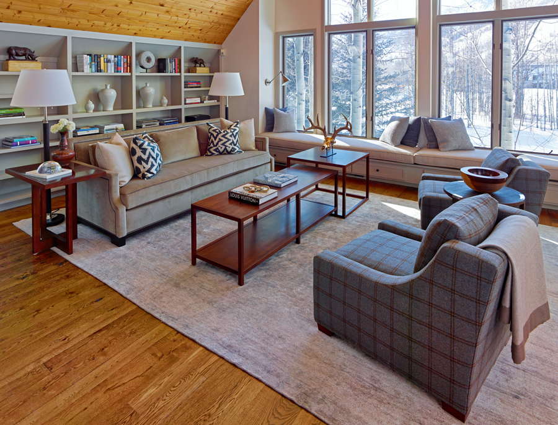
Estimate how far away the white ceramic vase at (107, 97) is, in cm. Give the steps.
Edge pixels: (107, 84), (107, 110)
Physical span ≈ 34.3 cm
Span in the image = 110 − 84 = 26 px
Focal length ≈ 400 px
Depth = focal length × physical span ÷ span in the image = 400 × 34.3 ÷ 26 = 527.7 cm
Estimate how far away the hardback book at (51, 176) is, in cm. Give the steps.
Edge pixels: (25, 174), (72, 172)
Physical span ≈ 37.3 cm
Span in the image = √((72 − 25)² + (174 − 172)²) = 47 px
Depth = focal length × physical span ÷ span in the image = 400 × 37.3 ÷ 47 = 317.4 cm
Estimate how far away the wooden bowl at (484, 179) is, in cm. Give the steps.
Edge pixels: (460, 170), (507, 177)
Physical span ≈ 34.6 cm
Span in the image = √((507 − 460)² + (177 − 170)²) = 48 px
Depth = focal length × physical span ÷ span in the image = 400 × 34.6 ÷ 48 = 288.3 cm
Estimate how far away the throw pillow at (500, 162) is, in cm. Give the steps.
Edge pixels: (492, 150), (520, 165)
Physical span ≈ 28.1 cm
Span in the image = √((520 − 492)² + (165 − 150)²) = 32 px
Depth = focal length × physical span ÷ span in the image = 400 × 28.1 ÷ 32 = 351.2 cm
